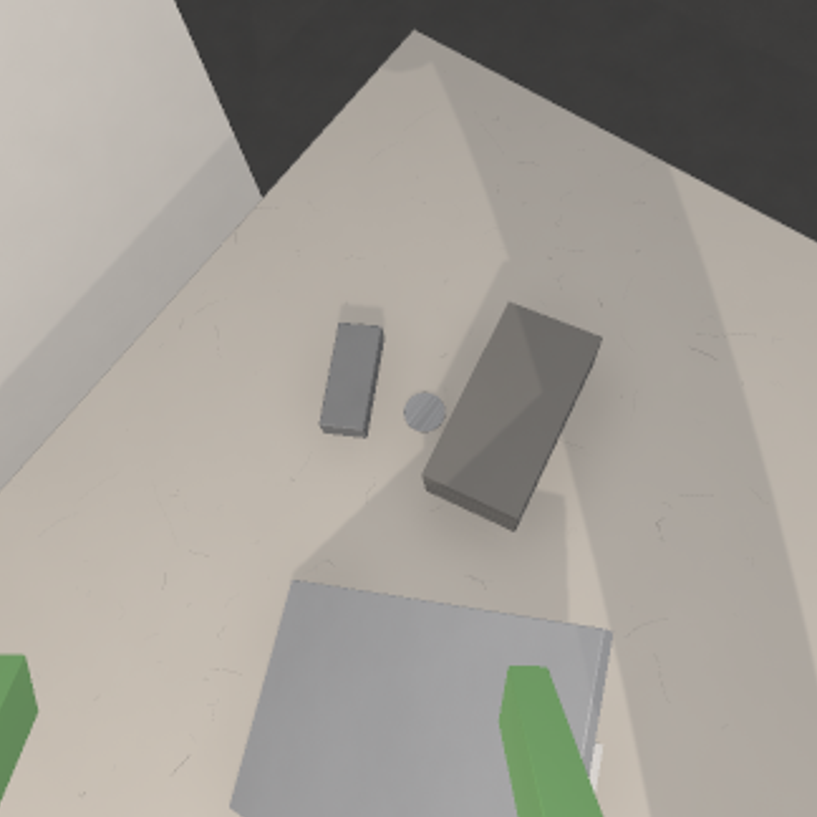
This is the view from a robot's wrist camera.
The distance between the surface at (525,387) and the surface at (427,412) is 6 cm.
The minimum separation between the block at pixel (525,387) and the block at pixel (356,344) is 4 cm.
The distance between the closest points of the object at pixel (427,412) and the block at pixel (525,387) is 1 cm.
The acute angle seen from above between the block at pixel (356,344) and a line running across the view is 81°.
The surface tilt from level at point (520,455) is 0°.
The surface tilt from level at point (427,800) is 45°.
